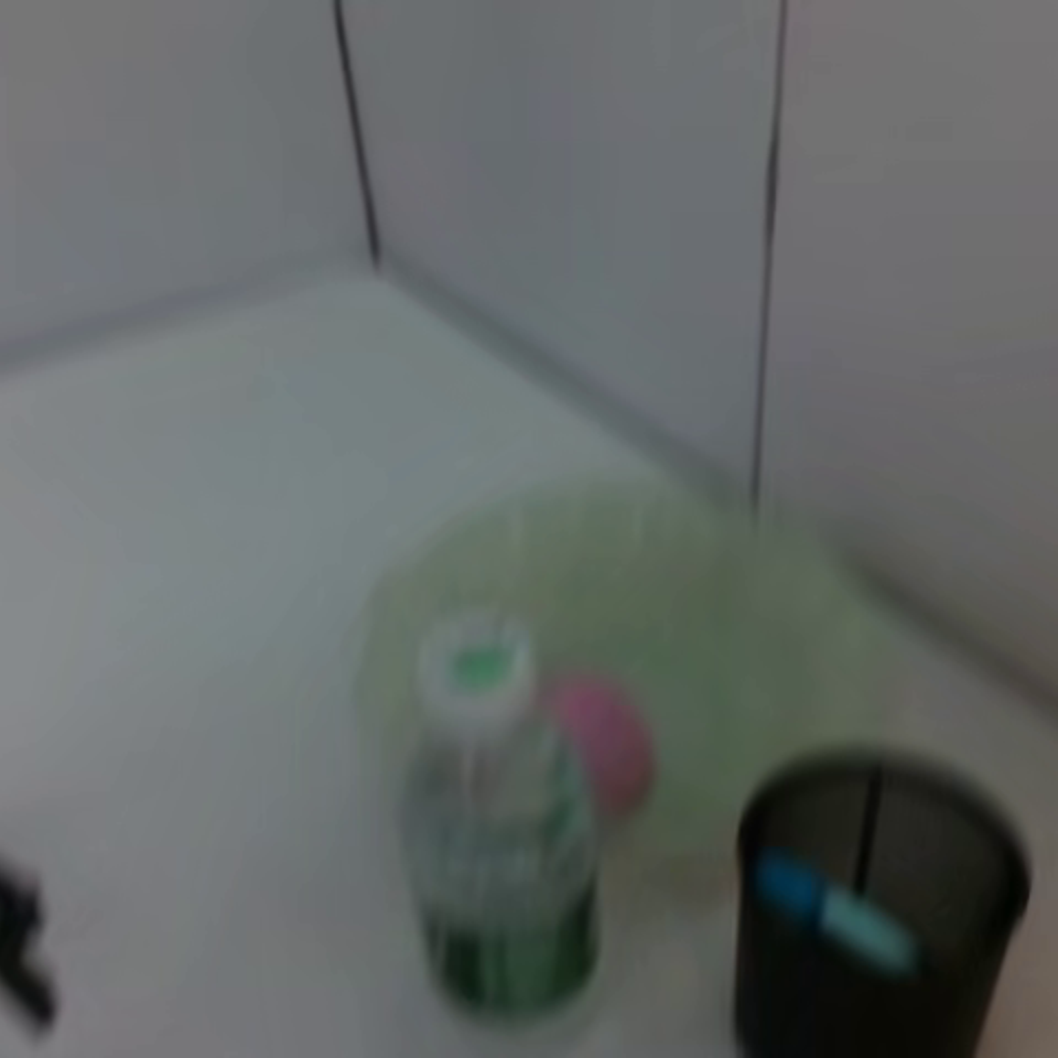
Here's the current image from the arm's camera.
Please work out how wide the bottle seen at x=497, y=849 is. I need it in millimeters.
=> Approximately 63 millimeters.
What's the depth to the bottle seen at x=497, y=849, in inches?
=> Approximately 15.6 inches.
